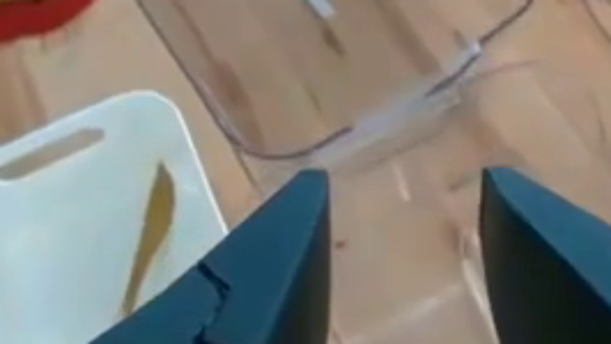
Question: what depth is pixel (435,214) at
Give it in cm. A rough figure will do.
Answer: 42 centimeters

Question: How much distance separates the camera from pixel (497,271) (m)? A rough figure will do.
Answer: 0.10 meters

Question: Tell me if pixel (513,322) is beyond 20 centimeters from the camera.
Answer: no

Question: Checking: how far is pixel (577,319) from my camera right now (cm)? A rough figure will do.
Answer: 8 centimeters

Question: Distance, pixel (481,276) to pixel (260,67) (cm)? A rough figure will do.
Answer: 18 centimeters

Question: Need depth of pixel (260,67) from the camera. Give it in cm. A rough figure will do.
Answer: 45 centimeters

